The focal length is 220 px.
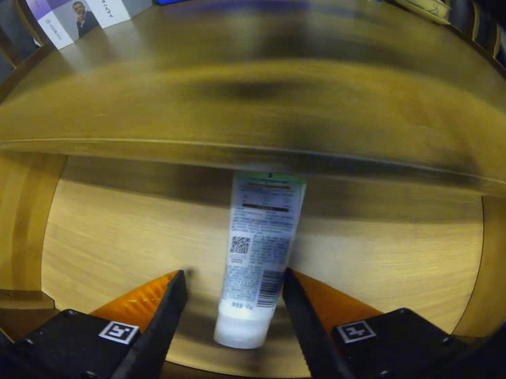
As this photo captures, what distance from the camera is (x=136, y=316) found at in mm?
80

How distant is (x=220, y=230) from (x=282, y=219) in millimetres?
70

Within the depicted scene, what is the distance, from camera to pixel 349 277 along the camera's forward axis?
151 mm

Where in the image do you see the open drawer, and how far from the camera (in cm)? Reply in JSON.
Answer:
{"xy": [82, 240], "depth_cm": 16.5}

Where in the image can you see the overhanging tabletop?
(268, 96)

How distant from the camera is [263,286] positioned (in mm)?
119

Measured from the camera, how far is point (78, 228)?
169 millimetres

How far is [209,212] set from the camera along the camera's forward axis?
0.174m

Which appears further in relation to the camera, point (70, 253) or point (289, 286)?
point (70, 253)

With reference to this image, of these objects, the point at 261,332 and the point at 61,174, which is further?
the point at 61,174

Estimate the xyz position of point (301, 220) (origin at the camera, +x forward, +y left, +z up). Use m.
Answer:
(0.169, -0.038, -0.028)

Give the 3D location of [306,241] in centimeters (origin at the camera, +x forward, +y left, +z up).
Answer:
(16.3, -4.1, -4.5)

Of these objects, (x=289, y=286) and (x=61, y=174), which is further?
(x=61, y=174)

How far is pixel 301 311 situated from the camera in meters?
0.097

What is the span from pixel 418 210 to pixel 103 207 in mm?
292

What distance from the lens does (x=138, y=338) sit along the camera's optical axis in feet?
0.197

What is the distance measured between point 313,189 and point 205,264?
0.357 ft

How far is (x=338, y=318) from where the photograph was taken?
0.078 metres

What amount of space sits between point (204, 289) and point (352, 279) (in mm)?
115

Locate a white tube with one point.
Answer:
[255, 254]
